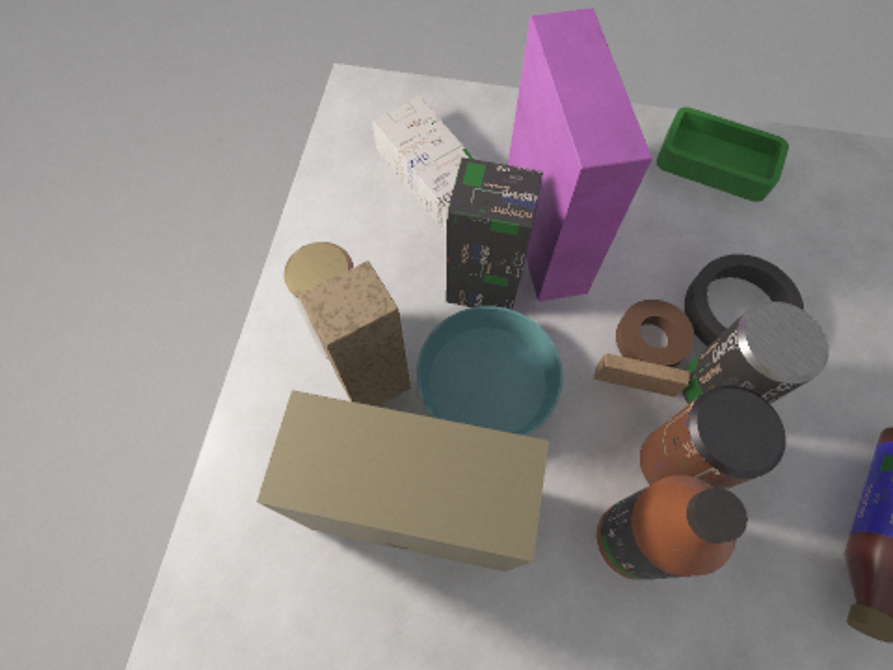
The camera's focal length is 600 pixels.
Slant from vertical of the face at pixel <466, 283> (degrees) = 0
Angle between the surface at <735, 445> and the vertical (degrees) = 90
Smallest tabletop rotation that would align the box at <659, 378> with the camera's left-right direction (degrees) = 13
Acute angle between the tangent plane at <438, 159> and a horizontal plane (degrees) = 0
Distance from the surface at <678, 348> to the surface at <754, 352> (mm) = 113
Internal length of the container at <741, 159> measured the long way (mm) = 106
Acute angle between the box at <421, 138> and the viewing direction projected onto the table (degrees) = 35
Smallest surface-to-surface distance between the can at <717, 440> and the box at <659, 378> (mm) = 28
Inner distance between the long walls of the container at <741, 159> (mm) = 54
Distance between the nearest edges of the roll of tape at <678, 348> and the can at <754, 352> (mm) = 7
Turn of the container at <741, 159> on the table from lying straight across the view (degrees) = 24
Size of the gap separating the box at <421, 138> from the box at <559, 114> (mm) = 19
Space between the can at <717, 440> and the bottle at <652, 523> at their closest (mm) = 12
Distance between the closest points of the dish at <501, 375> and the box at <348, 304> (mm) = 6
